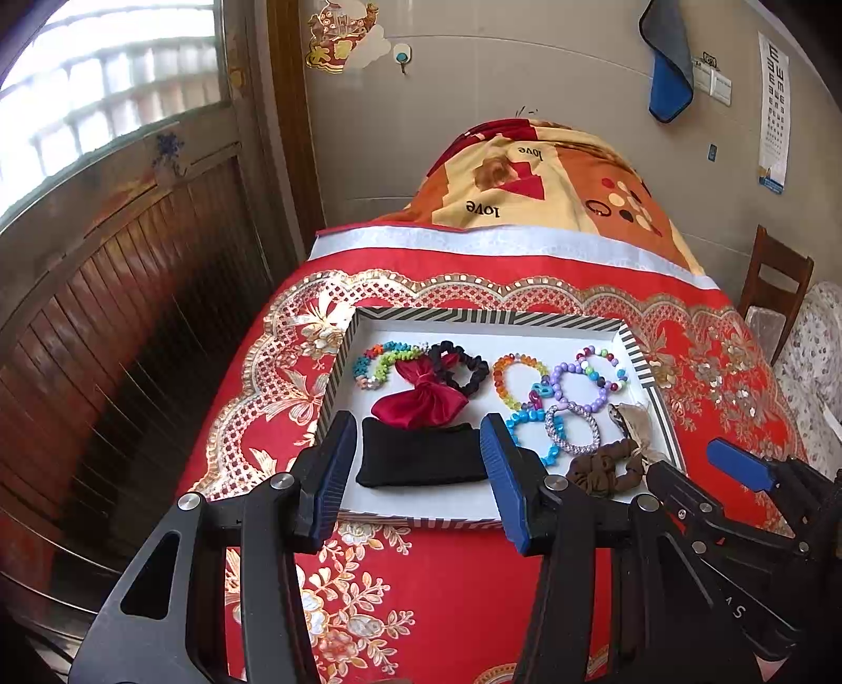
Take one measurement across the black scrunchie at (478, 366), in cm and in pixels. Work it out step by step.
Actual size ≈ 6.2 cm
Edges: (429, 350), (481, 381)
Apparent size = √((481 - 429)² + (381 - 350)²) = 61 px
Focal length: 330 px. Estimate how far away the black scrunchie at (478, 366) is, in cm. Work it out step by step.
Distance = focal length × actual size / apparent size = 330 × 6.2 / 61 = 33.5 cm
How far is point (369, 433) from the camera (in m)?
0.248
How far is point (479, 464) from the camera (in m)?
0.243
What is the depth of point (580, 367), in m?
0.325
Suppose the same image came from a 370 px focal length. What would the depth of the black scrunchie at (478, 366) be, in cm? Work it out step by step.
Distance = focal length × actual size / apparent size = 370 × 6.2 / 61 = 37.6 cm
